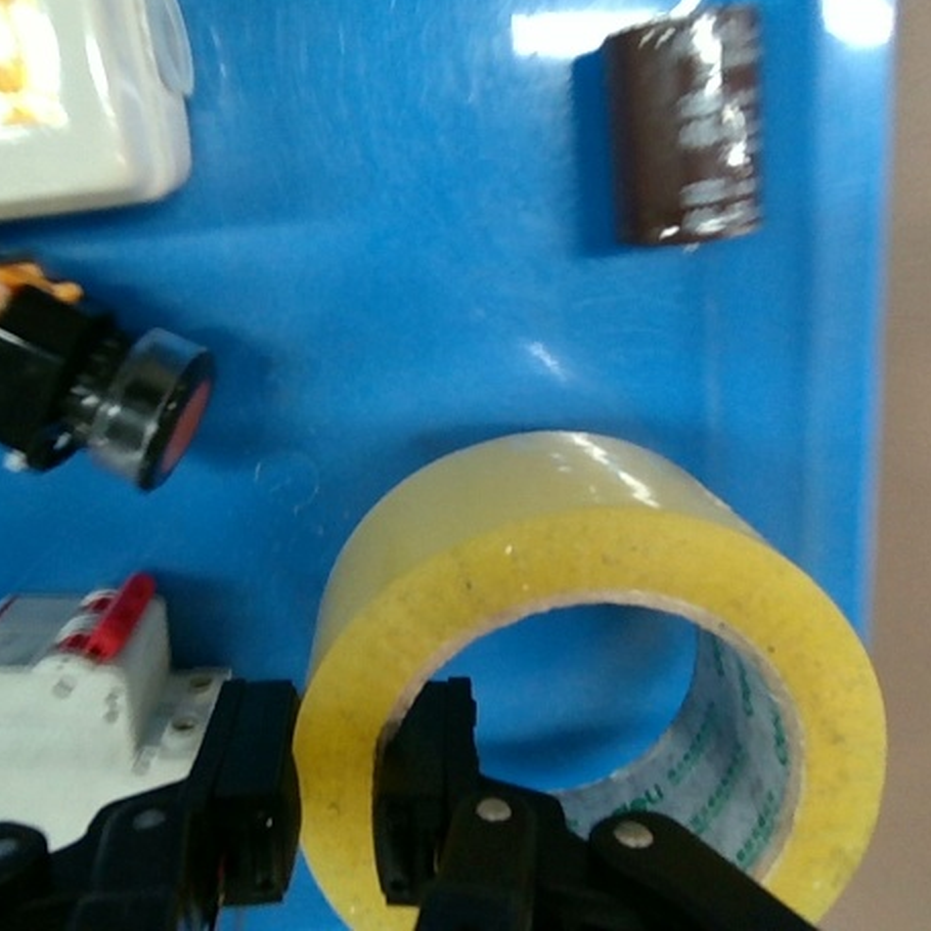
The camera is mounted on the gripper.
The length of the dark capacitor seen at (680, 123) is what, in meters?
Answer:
Probably 0.042 meters.
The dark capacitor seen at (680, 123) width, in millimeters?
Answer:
I'd estimate 28 millimeters.
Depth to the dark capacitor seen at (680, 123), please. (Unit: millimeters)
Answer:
Somewhere near 153 millimeters.
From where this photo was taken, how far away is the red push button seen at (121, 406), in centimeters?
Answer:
It's 16.5 centimeters away.
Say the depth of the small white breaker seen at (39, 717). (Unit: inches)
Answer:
It's 7.2 inches away.
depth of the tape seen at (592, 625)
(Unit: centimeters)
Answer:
It's about 21.7 centimeters away.
